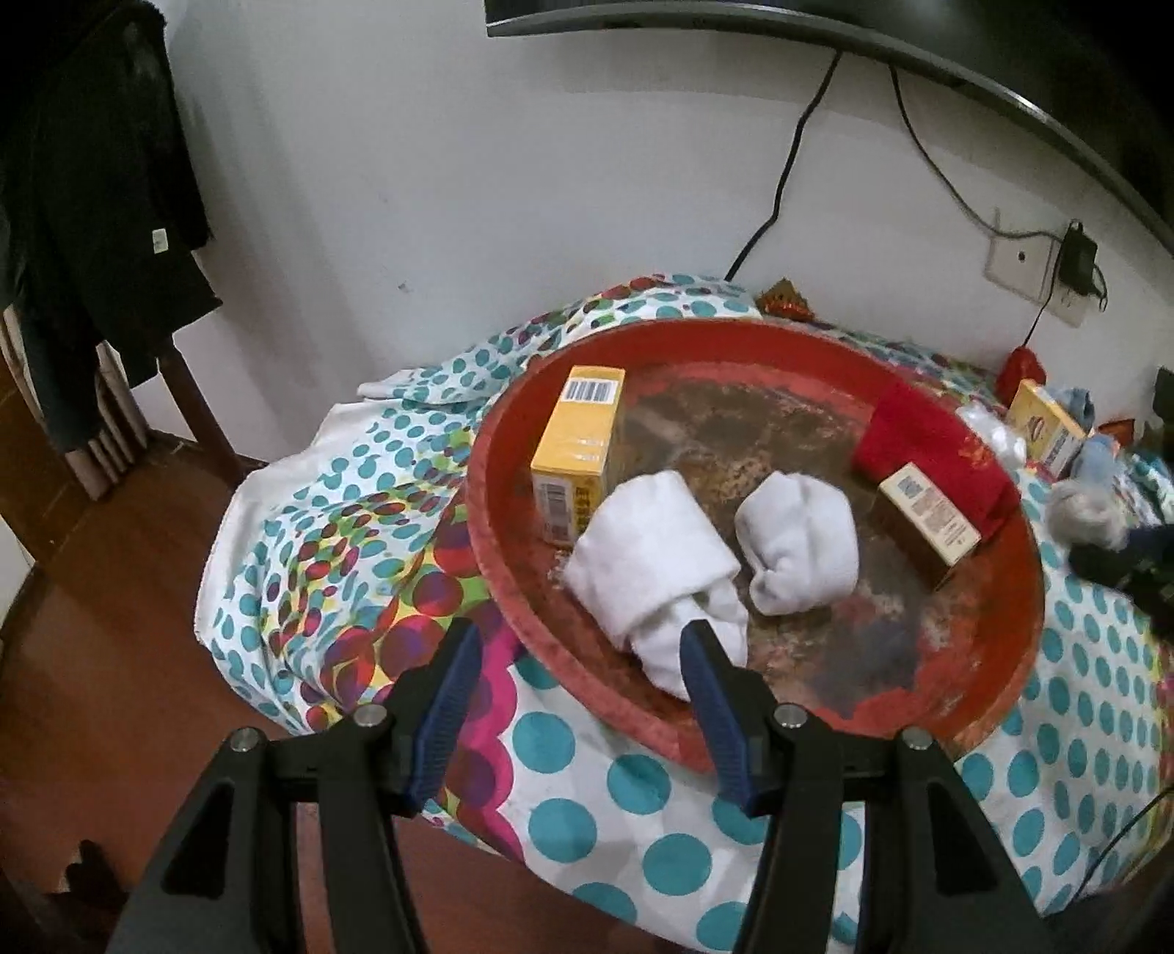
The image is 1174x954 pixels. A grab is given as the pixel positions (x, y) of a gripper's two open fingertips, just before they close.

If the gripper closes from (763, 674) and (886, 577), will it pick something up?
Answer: No

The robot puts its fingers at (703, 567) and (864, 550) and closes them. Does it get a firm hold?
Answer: Yes

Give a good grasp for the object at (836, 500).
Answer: [[701, 558], [868, 555]]

